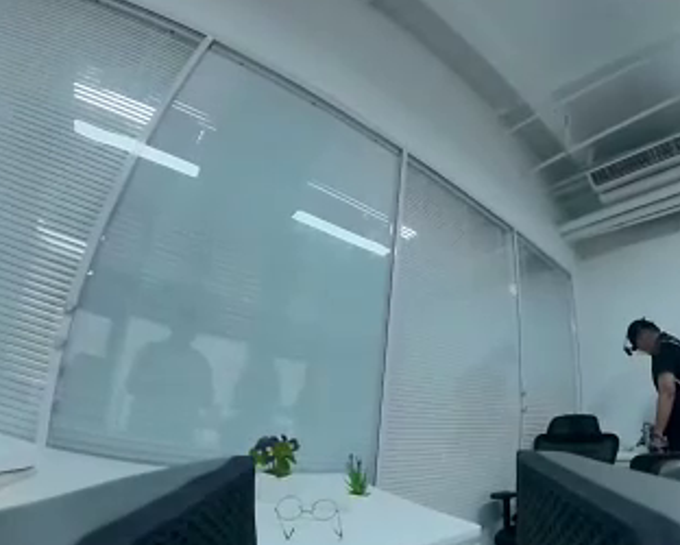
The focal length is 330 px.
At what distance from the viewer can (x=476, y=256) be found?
182.9cm

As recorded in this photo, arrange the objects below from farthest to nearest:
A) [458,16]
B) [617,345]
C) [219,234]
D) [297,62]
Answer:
[617,345]
[458,16]
[297,62]
[219,234]

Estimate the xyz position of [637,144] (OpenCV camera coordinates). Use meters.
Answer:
(2.697, -1.264, 2.222)

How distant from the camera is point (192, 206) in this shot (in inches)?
41.76

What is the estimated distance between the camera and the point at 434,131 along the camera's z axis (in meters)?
1.92

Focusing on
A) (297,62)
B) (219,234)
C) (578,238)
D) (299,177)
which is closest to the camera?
(219,234)

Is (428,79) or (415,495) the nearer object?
(415,495)

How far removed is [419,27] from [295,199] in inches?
73.30

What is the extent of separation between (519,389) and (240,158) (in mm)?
1930

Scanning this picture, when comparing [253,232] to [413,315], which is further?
[413,315]

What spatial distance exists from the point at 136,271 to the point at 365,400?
0.89 m

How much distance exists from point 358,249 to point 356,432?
2.396 feet

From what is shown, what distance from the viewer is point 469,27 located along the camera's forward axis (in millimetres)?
1816

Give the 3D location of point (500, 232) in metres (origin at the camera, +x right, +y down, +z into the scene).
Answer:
(1.084, -0.290, 2.072)

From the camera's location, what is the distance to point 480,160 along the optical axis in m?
2.15

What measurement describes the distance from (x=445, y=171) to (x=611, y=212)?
5.803ft

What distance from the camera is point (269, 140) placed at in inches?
50.33

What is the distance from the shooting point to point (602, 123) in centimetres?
218.4

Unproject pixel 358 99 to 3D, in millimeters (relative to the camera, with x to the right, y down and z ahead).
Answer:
(76, -902, 1619)

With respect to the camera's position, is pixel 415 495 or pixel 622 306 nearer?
pixel 415 495

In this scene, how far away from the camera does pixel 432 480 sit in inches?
48.75

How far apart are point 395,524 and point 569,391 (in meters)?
2.36

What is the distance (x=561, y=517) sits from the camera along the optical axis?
52mm
